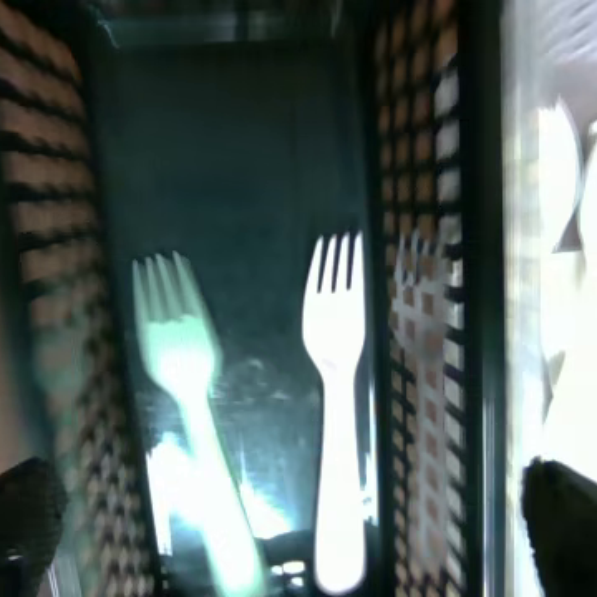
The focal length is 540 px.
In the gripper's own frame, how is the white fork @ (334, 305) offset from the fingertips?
Right: 19 mm, down: 25 mm, forward: 122 mm
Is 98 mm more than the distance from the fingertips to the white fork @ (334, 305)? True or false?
False
